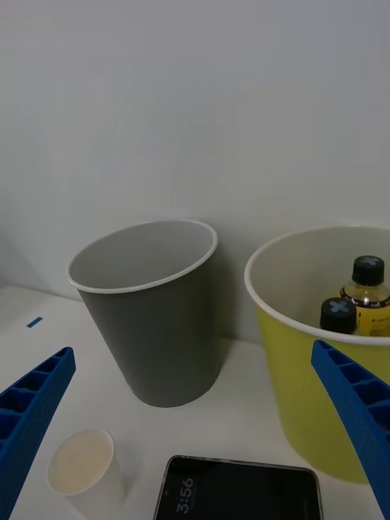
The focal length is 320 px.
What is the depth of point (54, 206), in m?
0.664
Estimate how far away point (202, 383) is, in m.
0.474
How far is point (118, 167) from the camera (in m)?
0.531
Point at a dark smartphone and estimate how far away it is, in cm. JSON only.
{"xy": [188, 488], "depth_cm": 33.3}
